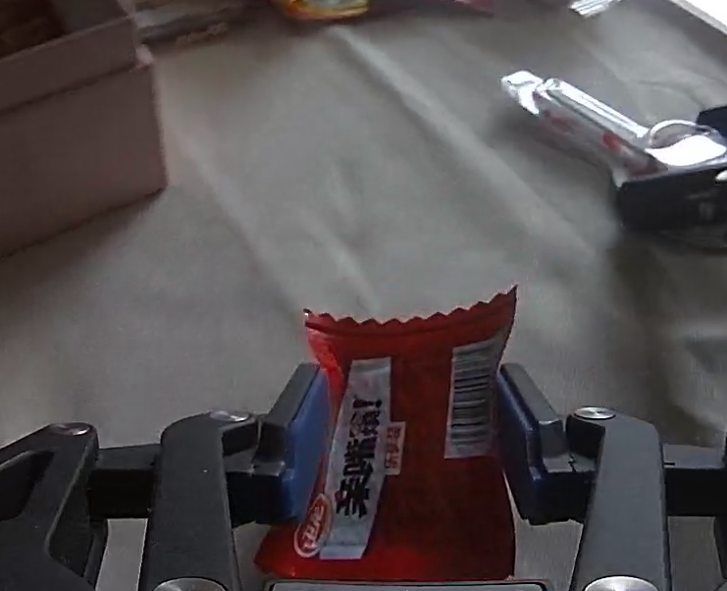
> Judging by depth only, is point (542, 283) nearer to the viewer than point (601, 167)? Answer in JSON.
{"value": true}
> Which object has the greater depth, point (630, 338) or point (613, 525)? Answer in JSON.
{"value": "point (630, 338)"}
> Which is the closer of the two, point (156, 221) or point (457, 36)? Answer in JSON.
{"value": "point (156, 221)"}
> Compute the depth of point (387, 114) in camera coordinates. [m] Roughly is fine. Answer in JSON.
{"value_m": 0.28}
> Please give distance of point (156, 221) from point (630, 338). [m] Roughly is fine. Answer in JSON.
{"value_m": 0.15}
